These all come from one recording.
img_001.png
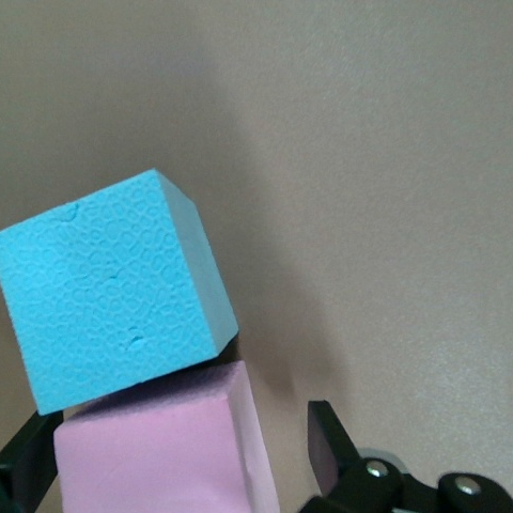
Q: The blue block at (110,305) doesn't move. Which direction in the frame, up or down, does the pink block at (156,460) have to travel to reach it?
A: Up.
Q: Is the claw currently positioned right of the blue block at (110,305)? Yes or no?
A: Yes.
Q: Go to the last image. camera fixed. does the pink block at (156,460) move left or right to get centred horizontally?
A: Right.
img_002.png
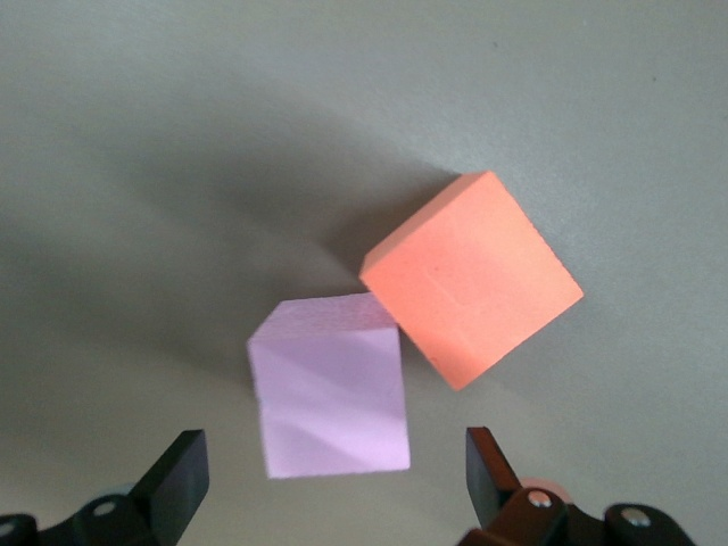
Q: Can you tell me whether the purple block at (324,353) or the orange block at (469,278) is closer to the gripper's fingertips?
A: The purple block.
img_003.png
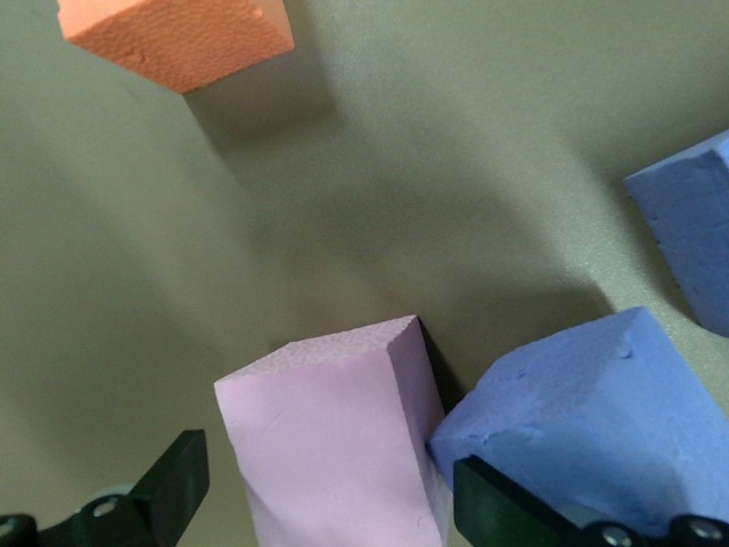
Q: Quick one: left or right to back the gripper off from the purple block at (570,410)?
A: Left.
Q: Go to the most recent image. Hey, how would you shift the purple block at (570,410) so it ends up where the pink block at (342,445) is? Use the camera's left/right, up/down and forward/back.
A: 2.1 inches left / 0.7 inches down / 1.0 inches forward.
